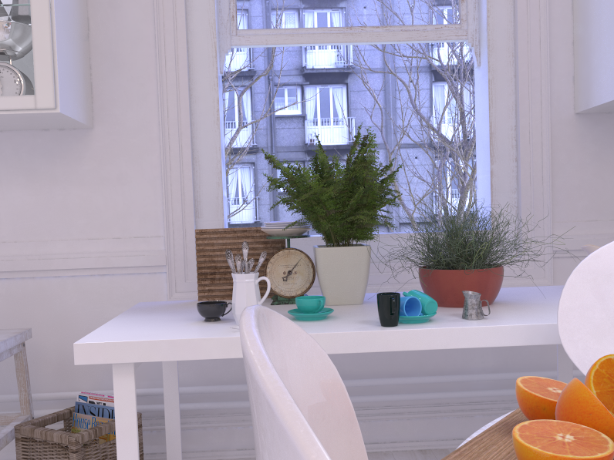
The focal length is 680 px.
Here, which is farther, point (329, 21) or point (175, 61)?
point (329, 21)

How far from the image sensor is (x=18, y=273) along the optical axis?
2.51m

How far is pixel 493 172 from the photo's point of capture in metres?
2.63

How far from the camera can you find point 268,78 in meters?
5.87

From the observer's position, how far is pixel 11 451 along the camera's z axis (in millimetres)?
2511

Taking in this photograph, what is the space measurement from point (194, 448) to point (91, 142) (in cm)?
120

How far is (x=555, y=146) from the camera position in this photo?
102 inches

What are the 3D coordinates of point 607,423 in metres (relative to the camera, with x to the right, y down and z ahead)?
(0.26, 0.17, 0.60)

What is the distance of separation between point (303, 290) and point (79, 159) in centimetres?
103

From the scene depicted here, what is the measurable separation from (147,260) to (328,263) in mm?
846

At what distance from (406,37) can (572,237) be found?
3.28ft

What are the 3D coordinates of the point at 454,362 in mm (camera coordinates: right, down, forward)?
(563, 506, 2597)

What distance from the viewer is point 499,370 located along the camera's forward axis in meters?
2.61

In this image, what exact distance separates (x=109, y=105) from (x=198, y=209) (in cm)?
50

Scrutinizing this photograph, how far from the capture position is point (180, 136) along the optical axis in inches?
99.8

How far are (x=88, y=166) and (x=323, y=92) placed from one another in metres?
3.63

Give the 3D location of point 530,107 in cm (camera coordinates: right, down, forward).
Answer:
(84, -46, 259)

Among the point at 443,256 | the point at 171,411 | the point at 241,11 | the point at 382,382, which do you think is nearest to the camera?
the point at 443,256

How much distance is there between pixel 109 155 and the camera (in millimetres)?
2526

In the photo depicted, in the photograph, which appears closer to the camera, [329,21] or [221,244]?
[221,244]

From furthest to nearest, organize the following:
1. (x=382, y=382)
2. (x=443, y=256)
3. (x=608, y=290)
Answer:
(x=382, y=382) → (x=443, y=256) → (x=608, y=290)

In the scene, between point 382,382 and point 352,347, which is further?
point 382,382

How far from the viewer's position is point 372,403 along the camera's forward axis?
2587 millimetres
